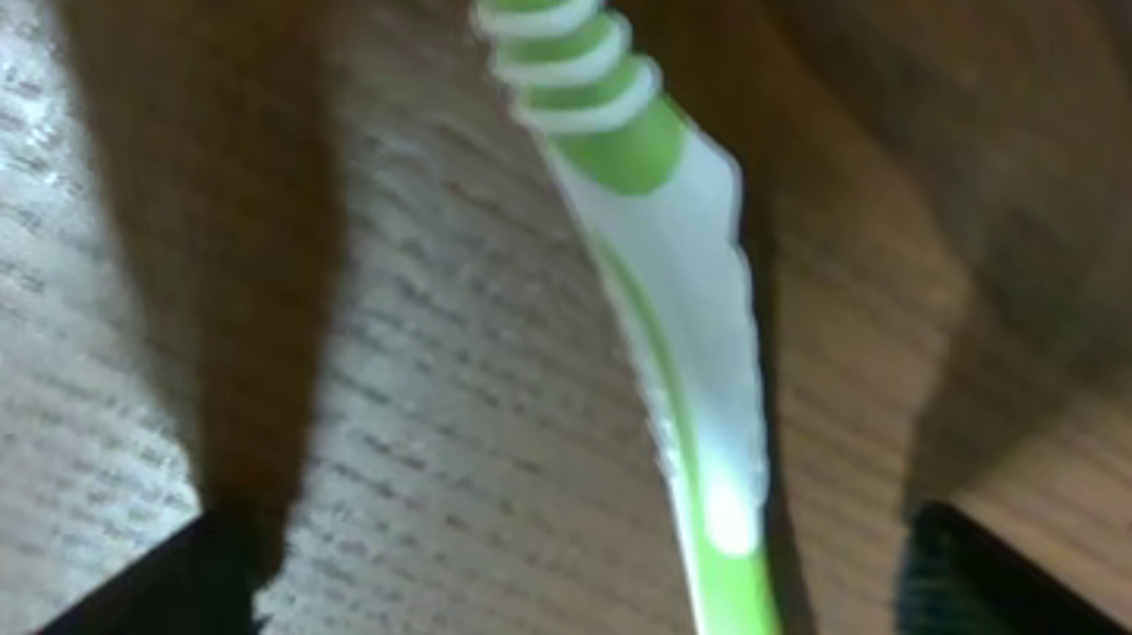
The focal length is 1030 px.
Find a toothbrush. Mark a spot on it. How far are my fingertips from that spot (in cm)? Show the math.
Where the fingertips would meet: at (544, 558), depth ≈ 9.5 cm
Toothbrush: at (649, 177), depth ≈ 7.7 cm
Ahead = object depth - fingertip depth = 7.7 - 9.5 = -1.8 cm
Right of the fingertips ≈ 0.8 cm
Down from the fingertips ≈ -3.5 cm
Total distance = √(ahead² + right² + down²) = √((-1.8)² + 0.8² + (-3.5)²) = 4.0 cm
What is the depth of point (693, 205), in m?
0.079
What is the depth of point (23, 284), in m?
0.080
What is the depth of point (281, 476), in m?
0.092
